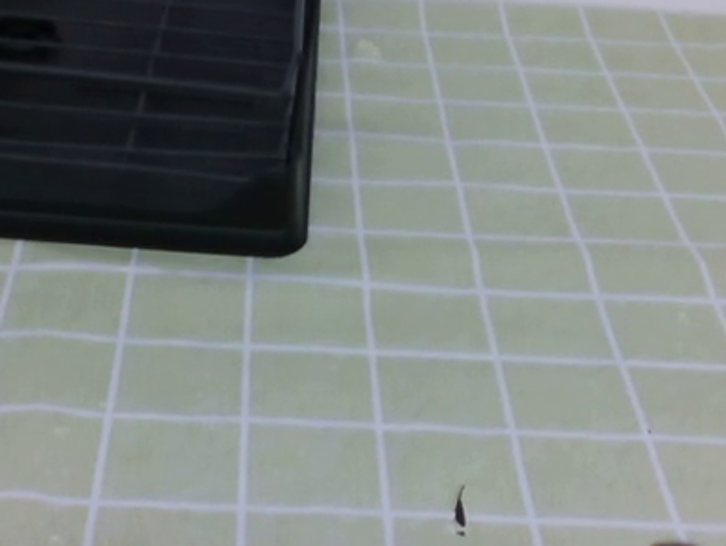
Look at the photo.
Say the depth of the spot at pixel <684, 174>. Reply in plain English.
The distance from the camera to the spot at pixel <684, 174> is 20.8 inches.
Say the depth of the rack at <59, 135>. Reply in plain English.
The distance from the camera to the rack at <59, 135> is 17.6 inches.
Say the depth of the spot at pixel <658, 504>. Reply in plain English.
The distance from the camera to the spot at pixel <658, 504> is 14.5 inches.
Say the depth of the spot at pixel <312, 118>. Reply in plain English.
The distance from the camera to the spot at pixel <312, 118> is 19.9 inches.
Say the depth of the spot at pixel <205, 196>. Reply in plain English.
The distance from the camera to the spot at pixel <205, 196> is 16.9 inches.
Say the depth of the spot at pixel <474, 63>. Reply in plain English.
The distance from the camera to the spot at pixel <474, 63> is 22.8 inches.
